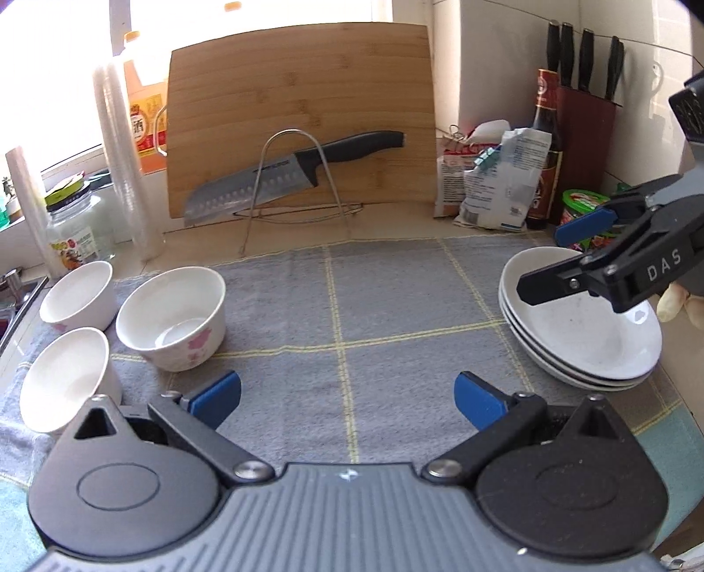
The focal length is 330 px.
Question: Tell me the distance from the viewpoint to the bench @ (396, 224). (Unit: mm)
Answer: Maybe 448 mm.

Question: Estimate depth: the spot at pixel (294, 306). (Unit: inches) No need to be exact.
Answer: Around 13 in.

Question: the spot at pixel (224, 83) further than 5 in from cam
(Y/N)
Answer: Y

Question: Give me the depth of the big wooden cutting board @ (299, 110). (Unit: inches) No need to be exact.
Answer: Maybe 14 in.

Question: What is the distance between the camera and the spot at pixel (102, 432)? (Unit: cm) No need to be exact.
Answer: The camera is 7 cm from the spot at pixel (102, 432).

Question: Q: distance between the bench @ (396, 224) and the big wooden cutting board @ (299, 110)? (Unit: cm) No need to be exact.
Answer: ~20 cm

